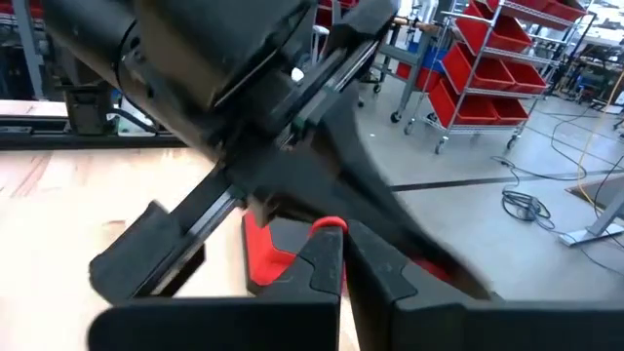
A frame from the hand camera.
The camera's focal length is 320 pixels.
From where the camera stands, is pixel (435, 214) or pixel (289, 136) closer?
pixel (289, 136)
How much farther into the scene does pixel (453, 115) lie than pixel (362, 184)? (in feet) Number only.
8.5
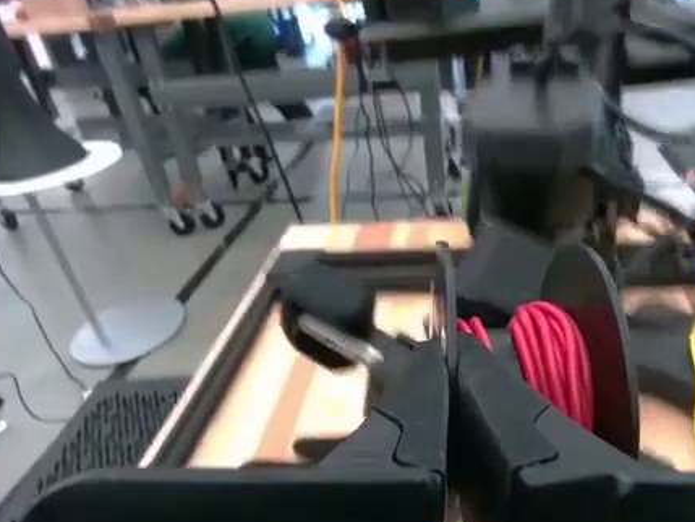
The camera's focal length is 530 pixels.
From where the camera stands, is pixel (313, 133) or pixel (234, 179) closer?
pixel (313, 133)
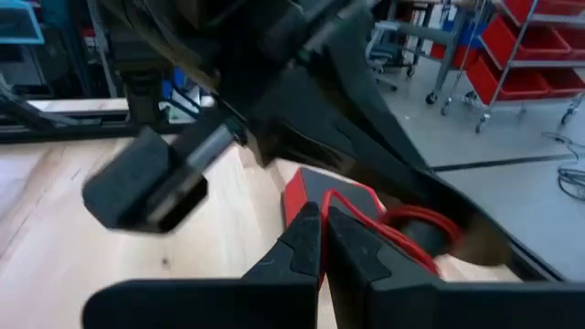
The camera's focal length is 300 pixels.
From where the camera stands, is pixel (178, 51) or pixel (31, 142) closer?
pixel (178, 51)
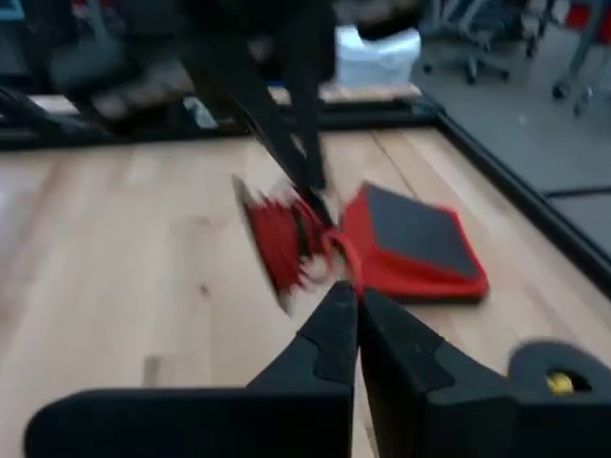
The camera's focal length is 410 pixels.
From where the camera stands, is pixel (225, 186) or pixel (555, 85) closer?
pixel (225, 186)
